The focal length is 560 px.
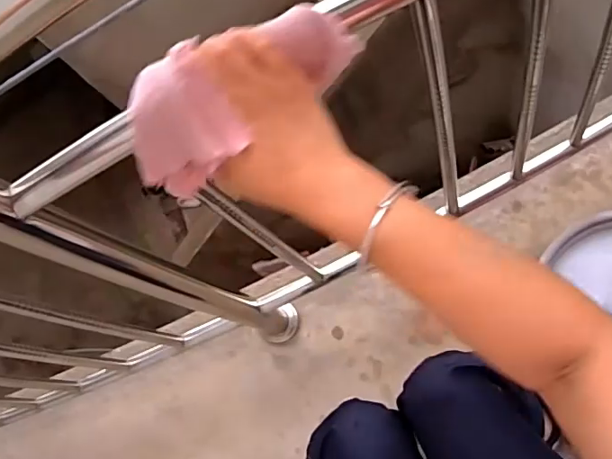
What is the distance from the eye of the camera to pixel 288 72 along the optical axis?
36.0cm

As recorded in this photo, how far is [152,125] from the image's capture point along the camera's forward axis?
0.36 m

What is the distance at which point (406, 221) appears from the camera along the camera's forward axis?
339mm

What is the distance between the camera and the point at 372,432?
1.809ft

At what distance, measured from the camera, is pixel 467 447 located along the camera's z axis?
0.55 meters

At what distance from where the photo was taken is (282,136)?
0.36 metres

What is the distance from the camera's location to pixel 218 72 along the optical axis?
0.35 meters

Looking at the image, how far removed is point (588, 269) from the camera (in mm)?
896

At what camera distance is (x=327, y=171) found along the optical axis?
1.187 ft
